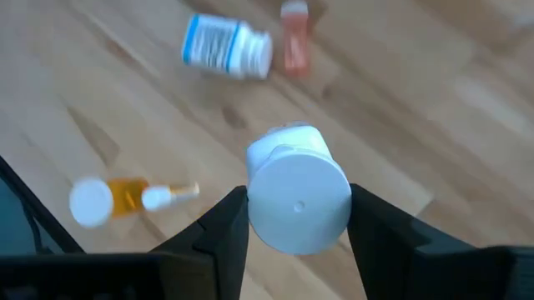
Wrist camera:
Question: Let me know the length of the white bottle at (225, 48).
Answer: 88 millimetres

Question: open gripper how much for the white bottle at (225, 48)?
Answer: 52 millimetres

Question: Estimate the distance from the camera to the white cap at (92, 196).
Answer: 258 millimetres

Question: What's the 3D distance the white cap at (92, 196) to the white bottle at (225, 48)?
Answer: 191 millimetres

